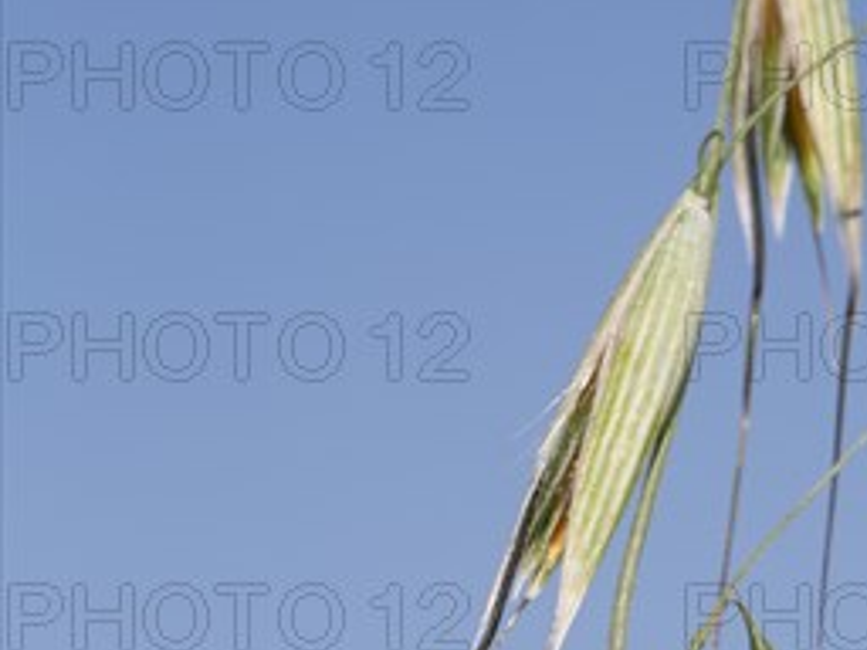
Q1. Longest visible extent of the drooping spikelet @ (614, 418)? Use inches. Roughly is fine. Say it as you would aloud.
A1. One inch.

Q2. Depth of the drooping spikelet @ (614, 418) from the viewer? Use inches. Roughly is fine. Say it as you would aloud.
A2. Eight inches.

